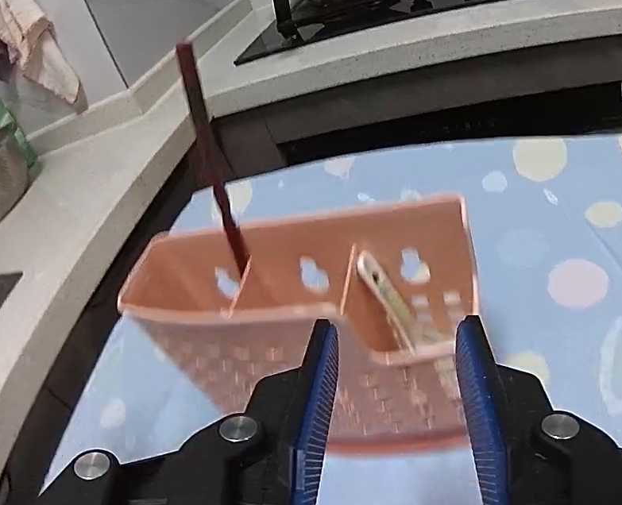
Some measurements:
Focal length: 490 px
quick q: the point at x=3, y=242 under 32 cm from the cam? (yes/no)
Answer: No
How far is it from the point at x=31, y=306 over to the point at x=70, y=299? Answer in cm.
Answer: 4.9 cm
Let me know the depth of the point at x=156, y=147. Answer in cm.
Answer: 66.3 cm
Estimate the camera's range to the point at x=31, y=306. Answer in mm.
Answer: 481 mm
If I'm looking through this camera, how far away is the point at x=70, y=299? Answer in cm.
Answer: 49.5 cm
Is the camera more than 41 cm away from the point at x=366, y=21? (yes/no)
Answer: Yes
